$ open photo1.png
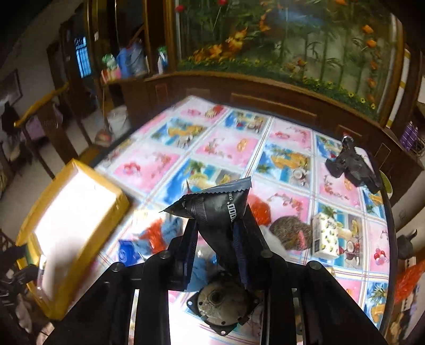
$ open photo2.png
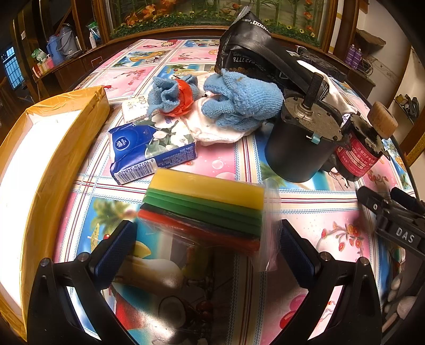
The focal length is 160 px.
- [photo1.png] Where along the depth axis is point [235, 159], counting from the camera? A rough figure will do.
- 11 inches
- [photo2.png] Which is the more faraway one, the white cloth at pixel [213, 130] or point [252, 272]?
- the white cloth at pixel [213, 130]
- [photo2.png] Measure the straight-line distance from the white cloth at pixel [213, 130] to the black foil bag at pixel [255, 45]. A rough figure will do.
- 3 inches
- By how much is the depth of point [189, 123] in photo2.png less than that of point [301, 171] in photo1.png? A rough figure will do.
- 5 inches
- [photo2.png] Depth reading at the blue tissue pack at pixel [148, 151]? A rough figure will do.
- 5 inches
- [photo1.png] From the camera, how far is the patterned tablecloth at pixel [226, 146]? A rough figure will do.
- 12 inches
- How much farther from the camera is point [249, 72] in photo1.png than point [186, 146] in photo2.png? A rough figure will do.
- 31 inches
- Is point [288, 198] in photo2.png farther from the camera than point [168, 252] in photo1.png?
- yes
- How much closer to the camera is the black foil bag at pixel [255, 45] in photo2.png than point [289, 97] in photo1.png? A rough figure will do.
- 31 inches
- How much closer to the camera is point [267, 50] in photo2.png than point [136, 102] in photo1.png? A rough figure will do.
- 45 inches
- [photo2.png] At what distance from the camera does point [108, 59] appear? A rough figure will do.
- 13 inches
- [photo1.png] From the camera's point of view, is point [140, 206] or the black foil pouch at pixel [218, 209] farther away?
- point [140, 206]
